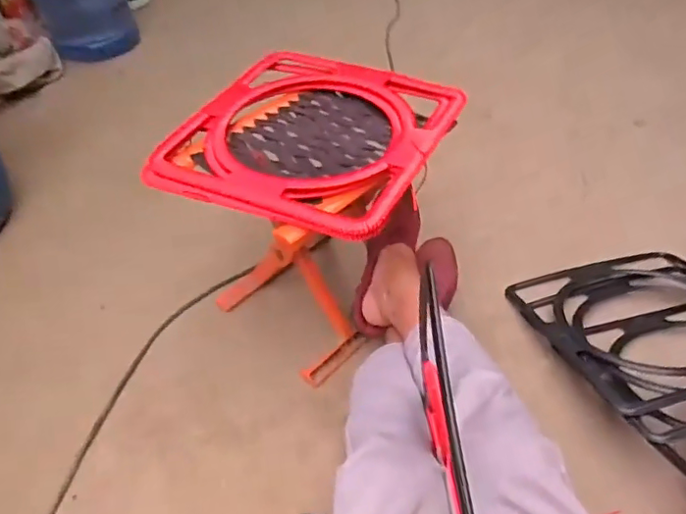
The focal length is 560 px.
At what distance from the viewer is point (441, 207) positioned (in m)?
1.22

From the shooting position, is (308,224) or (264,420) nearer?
(308,224)

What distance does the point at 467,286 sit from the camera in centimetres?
101.9

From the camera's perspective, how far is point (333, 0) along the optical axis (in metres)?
1.77

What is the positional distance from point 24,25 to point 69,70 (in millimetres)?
207

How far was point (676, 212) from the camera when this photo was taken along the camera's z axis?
1.17 m

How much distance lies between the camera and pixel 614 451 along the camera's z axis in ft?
2.55

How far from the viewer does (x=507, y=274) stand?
995mm

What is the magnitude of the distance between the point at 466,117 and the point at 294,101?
782 mm

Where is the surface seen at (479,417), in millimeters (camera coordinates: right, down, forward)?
(116, 137, 477)

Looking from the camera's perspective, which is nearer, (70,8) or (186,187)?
(186,187)

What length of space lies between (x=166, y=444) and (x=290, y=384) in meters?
0.20

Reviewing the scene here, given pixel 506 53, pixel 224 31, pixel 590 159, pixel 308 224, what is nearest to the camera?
pixel 308 224

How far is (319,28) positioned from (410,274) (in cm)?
123.9

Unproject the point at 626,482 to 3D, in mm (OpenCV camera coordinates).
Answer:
(380, 301, 749)

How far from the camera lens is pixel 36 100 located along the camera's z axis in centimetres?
148.2

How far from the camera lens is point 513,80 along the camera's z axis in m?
1.46

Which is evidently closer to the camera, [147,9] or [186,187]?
[186,187]

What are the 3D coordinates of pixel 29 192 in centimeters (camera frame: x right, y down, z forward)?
(-68.1, -14.0, 121.5)

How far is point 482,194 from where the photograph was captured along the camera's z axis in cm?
119.0

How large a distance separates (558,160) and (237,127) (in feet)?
2.71

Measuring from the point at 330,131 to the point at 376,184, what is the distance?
0.15 m

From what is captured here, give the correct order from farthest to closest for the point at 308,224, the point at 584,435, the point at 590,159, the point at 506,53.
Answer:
1. the point at 506,53
2. the point at 590,159
3. the point at 584,435
4. the point at 308,224
